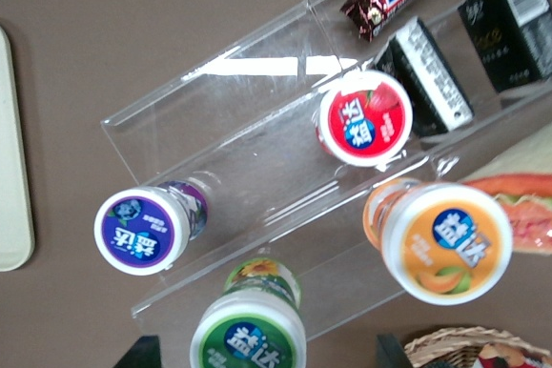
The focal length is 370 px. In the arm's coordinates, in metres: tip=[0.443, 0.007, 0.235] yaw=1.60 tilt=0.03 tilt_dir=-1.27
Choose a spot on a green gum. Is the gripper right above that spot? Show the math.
Green gum: pixel (250, 339)
Spot straight below the gripper: (274, 322)
Error right in the picture ≈ -0.011 m
Error up in the picture ≈ -0.008 m
Picture right, in the arm's axes = (cos(yaw), sin(yaw)) = (cos(1.60), sin(1.60)) = (-0.029, 1.000)
Picture up, in the arm's axes = (-sin(yaw), cos(yaw)) = (-1.000, -0.029)
Move = error right × picture right + error up × picture up = -0.011 × (-0.029, 1.000) + (-0.008) × (-1.000, -0.029) = (0.008, -0.011) m
Goal = tip + move = (0.443, 0.007) + (0.008, -0.011) = (0.451, -0.004) m
Distance to move = √(0.008² + (-0.011)²) = 0.014 m
Lined up (within 0.02 m)? 0.014 < 0.02, so yes
